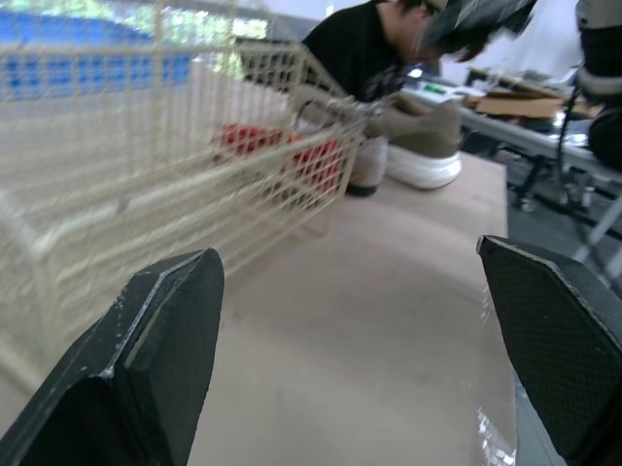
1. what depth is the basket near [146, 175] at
From where the picture was taken, the basket near [146, 175] is about 0.338 meters away.
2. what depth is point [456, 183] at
From where the picture was taken, point [456, 183] is about 0.528 meters away.
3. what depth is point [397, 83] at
From where the picture was taken, point [397, 83] is about 1.165 meters away.
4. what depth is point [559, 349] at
From where the picture was taken, point [559, 349] is about 0.068 meters away.
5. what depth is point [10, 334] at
From where the picture was taken, point [10, 334] is about 0.177 meters away.
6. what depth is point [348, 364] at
From where the picture was taken, point [348, 364] is about 0.210 meters away.
